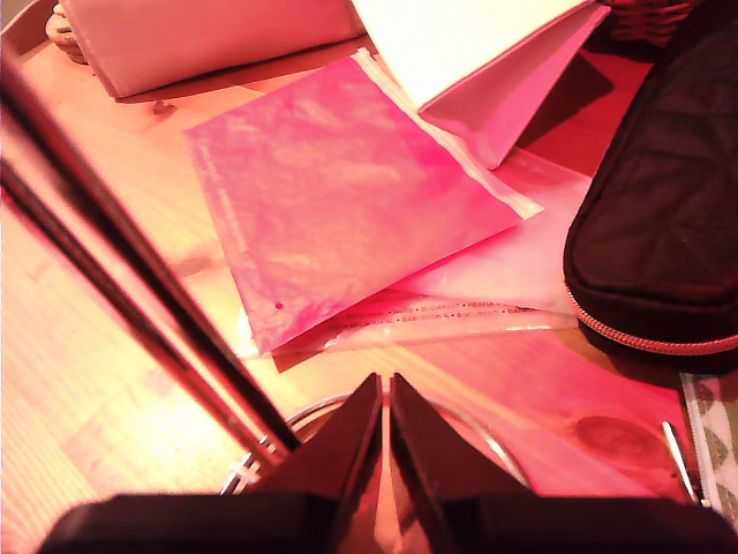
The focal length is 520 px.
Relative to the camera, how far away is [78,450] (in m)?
0.262

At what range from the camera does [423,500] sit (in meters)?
0.085

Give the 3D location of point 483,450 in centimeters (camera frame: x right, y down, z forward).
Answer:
(4.4, 7.1, 21.7)

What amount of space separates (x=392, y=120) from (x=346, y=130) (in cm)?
3.4

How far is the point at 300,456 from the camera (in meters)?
0.089

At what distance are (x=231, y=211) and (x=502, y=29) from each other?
0.200 metres

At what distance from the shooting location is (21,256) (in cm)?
38.0

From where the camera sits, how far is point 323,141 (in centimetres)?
38.0

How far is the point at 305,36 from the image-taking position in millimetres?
466

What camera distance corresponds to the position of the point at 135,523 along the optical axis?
54mm

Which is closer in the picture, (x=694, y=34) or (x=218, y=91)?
(x=694, y=34)

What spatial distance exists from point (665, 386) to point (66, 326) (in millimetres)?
327

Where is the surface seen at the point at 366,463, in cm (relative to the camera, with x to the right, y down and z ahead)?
(-0.2, 3.3, 9.5)

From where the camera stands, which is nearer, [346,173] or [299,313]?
[299,313]

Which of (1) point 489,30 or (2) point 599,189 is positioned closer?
(2) point 599,189

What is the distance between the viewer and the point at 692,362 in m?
0.194

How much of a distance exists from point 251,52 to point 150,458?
36.6 cm
